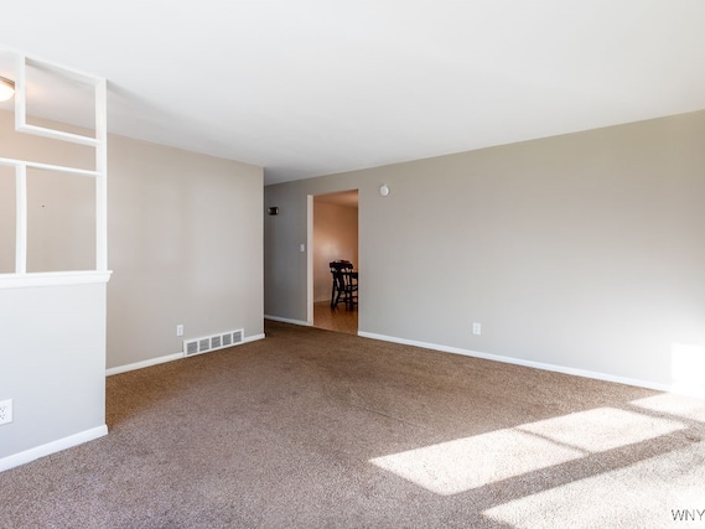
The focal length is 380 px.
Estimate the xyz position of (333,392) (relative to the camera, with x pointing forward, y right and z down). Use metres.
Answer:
(3.07, -0.15, 1.04)

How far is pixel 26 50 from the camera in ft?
6.81

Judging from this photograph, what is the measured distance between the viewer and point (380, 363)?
3.85 metres

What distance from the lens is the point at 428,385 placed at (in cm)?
322

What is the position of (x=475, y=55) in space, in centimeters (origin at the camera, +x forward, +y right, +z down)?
(216, 70, -120)

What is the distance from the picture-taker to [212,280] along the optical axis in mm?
4376

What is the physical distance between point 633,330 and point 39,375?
4365mm

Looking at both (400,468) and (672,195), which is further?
(672,195)

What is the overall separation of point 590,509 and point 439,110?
106 inches

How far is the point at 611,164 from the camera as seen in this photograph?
11.0ft

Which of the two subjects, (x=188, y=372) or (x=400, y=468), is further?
(x=188, y=372)

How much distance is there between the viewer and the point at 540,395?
3021 millimetres

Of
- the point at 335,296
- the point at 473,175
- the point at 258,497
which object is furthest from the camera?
the point at 335,296

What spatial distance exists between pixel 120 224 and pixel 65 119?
97cm

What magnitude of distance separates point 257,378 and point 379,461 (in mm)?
1661

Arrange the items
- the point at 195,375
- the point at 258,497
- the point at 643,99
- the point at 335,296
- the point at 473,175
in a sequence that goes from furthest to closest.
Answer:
the point at 335,296 → the point at 473,175 → the point at 195,375 → the point at 643,99 → the point at 258,497

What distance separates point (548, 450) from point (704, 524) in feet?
2.23

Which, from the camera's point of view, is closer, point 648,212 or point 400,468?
point 400,468

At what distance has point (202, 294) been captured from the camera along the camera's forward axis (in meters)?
4.27

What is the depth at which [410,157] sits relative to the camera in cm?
446

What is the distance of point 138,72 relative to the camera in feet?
7.65

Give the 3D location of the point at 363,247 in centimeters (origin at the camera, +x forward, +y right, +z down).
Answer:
(505, 15, -23)

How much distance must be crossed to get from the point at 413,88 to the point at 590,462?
8.22 ft
